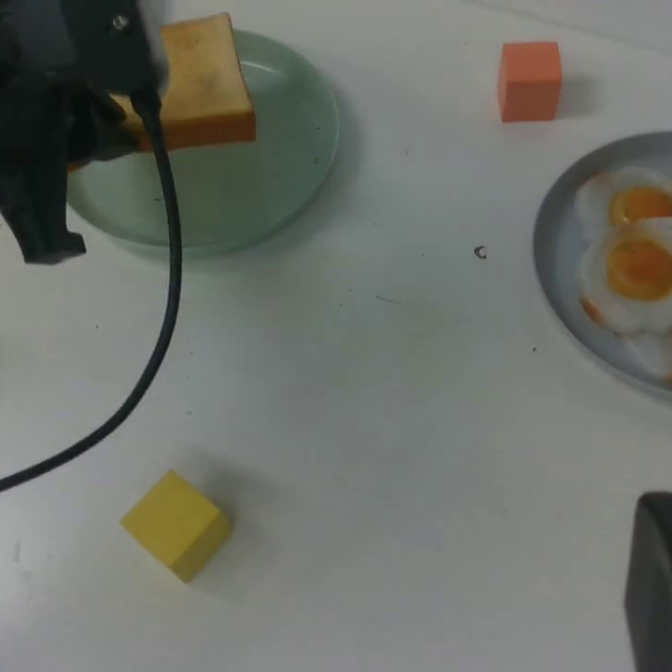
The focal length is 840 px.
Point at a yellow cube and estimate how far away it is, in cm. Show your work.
Location: (175, 524)
Opposite edges: (145, 495), (212, 555)
Size in pixels = sqrt((212 - 145)**2 + (555 - 495)**2) = 90 px
True size ~ 4.6 cm
Depth = focal length * true size / size in pixels = 840 * 4.6 / 90 = 42.9 cm
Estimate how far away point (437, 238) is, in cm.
52.5
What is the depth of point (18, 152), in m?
0.366
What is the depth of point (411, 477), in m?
0.451
